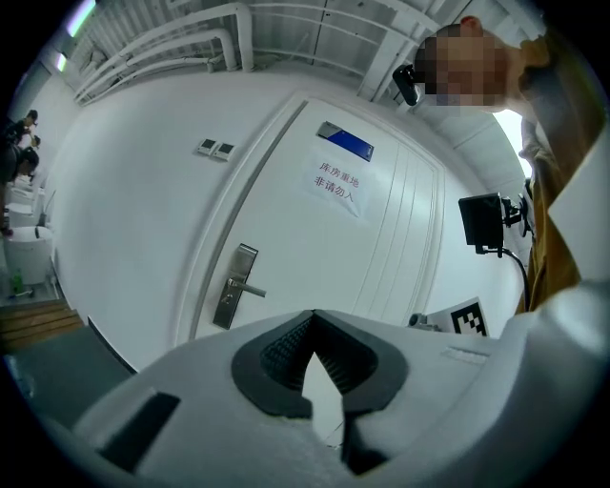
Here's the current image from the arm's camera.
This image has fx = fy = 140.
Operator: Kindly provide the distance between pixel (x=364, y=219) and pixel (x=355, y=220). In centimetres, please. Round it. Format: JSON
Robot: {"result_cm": 5}
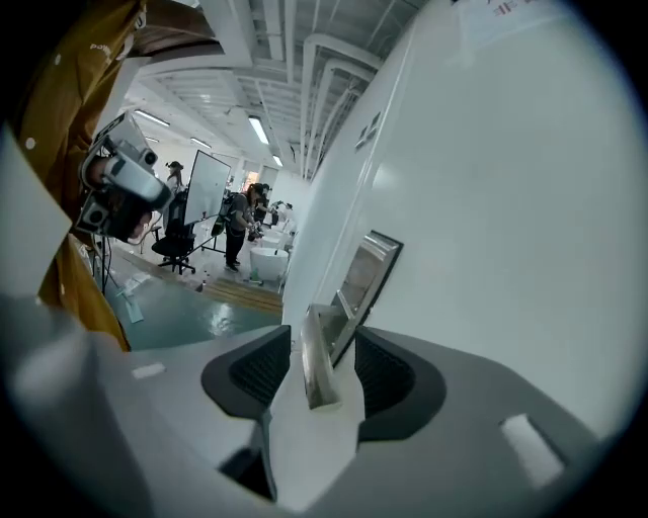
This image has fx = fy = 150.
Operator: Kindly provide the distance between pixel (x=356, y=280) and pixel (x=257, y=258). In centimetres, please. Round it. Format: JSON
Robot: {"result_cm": 242}
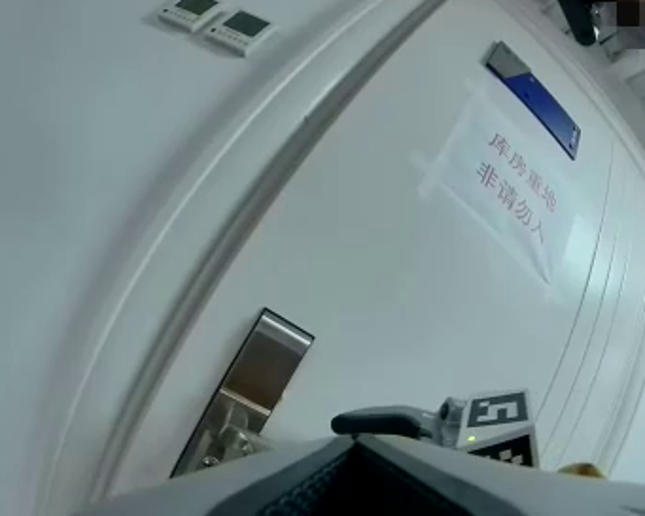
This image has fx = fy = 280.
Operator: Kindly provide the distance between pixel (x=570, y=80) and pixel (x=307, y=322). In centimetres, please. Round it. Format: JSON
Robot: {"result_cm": 87}
